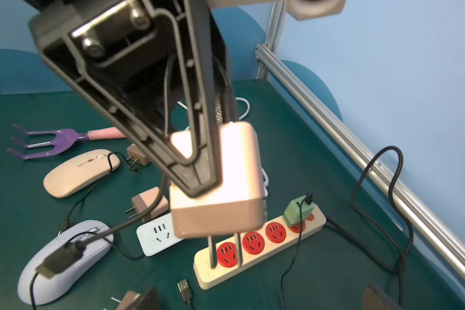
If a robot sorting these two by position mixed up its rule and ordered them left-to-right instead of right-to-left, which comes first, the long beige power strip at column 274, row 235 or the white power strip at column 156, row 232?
The white power strip.

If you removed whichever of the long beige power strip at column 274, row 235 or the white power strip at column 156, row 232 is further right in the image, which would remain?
The white power strip.

